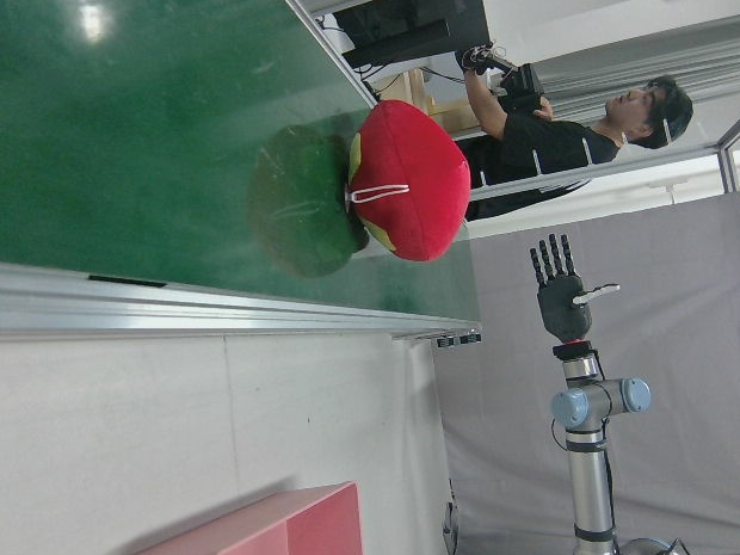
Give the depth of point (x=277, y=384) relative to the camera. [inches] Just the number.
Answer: 30.0
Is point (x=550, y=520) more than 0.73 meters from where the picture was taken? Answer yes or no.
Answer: yes
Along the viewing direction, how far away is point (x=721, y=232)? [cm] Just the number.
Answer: 155.8
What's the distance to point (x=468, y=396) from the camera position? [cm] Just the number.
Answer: 174.9
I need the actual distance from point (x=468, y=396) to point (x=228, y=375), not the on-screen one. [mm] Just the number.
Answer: 1224
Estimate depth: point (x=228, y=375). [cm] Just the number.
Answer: 65.4
